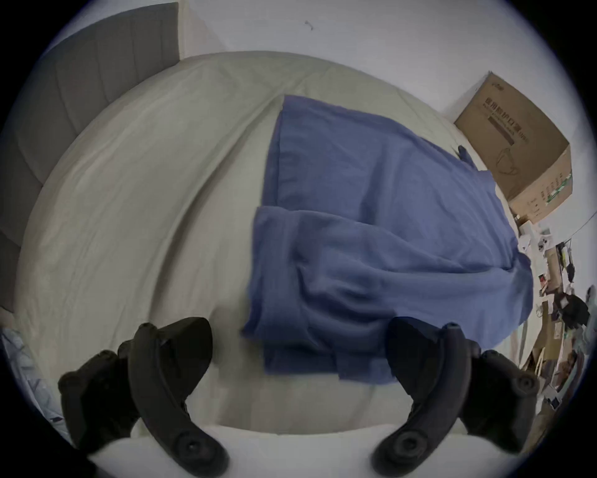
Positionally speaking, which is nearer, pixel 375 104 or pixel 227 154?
pixel 227 154

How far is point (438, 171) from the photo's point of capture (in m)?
0.167

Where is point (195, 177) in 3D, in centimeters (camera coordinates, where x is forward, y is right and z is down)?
(12.3, -8.4, -5.1)

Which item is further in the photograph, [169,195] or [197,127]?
[197,127]

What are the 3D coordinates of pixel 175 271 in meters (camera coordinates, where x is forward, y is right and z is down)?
(0.093, -0.077, 0.020)

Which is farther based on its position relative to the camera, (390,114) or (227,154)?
(390,114)

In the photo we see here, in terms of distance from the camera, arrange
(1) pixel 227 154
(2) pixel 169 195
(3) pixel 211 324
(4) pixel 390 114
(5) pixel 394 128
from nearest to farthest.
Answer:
1. (3) pixel 211 324
2. (2) pixel 169 195
3. (1) pixel 227 154
4. (5) pixel 394 128
5. (4) pixel 390 114

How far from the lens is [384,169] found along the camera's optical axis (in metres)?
0.146

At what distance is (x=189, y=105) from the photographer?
17.2 centimetres

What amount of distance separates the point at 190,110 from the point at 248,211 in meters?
0.195

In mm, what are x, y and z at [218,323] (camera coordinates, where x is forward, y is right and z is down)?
(88, -46, 48)

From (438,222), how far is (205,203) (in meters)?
0.206

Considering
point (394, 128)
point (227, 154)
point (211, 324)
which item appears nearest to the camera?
point (211, 324)

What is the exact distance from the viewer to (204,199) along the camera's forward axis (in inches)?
4.58

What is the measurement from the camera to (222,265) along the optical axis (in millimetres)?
101

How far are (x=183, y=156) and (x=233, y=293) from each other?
133 millimetres

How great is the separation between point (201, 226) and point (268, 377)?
10.4 cm

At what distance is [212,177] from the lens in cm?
12.5

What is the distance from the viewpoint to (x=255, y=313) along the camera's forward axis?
0.092 meters

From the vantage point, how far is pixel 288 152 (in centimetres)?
15.1

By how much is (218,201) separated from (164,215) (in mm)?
43

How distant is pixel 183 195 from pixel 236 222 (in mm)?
51

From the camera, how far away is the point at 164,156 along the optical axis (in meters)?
0.127
